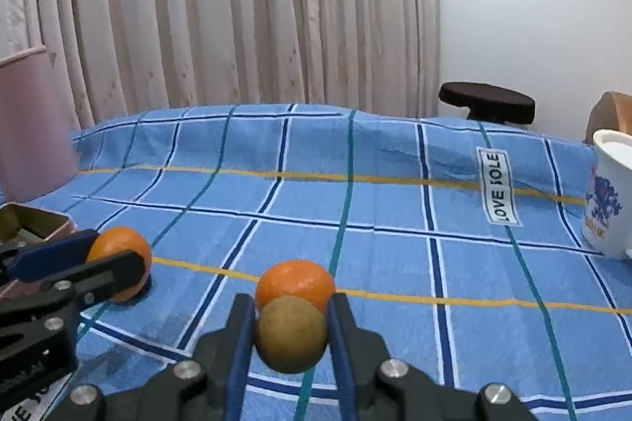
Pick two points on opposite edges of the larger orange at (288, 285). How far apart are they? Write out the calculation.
Actual size ≈ 4.6 cm
Edge pixels: (257, 284), (335, 287)
Size in pixels = √((335 − 257)² + (287 − 284)²) = 78 px
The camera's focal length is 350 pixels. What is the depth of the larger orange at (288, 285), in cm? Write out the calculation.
Distance = focal length × actual size ÷ size in pixels = 350 × 4.6 ÷ 78 = 20.6 cm
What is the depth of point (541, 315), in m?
0.18
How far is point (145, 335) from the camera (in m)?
0.20
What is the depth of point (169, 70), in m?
1.09
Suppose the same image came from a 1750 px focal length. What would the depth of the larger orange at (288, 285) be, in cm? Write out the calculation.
Distance = focal length × actual size ÷ size in pixels = 1750 × 4.6 ÷ 78 = 103.2 cm
